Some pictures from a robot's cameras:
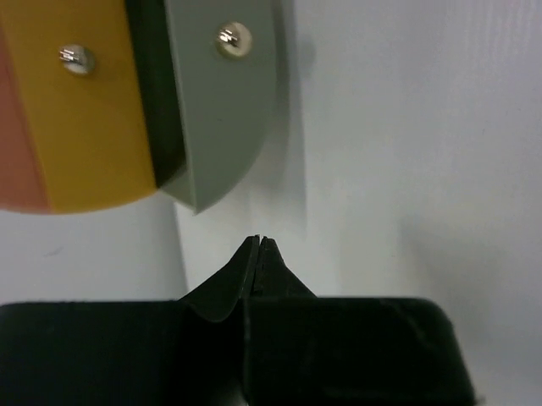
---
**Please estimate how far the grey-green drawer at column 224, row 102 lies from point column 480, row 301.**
192 millimeters

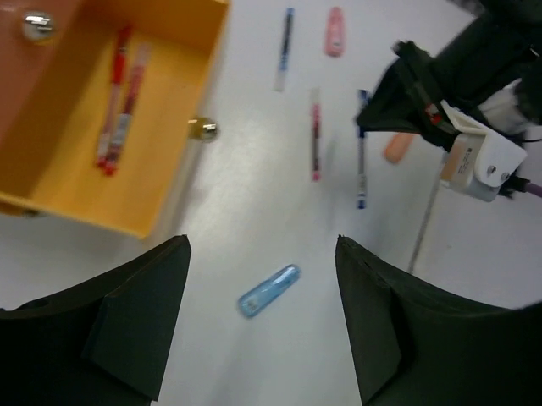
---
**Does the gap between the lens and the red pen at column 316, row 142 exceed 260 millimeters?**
yes

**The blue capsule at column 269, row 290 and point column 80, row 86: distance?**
292 millimeters

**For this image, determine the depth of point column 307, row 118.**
476 millimeters

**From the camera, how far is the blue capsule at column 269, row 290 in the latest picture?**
398 millimeters

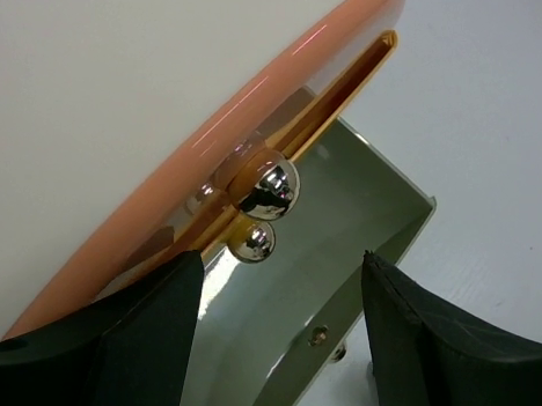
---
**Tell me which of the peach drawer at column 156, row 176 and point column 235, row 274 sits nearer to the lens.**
the peach drawer at column 156, row 176

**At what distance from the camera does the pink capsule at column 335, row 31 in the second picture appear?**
511 millimeters

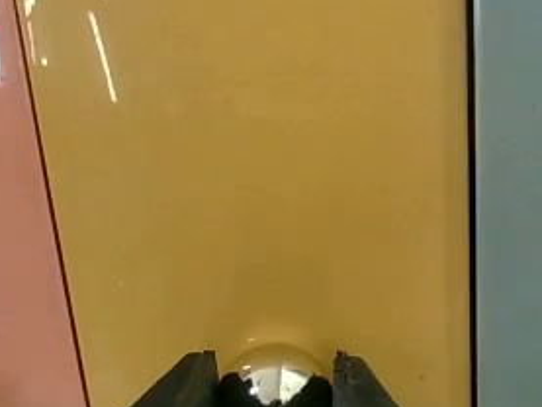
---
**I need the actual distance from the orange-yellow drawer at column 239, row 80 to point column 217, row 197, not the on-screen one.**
22 millimeters

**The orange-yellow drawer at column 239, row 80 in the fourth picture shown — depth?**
142 millimeters

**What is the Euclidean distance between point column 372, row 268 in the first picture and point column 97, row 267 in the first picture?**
556 millimeters

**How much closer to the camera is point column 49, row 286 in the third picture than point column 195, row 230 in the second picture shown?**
311 millimeters

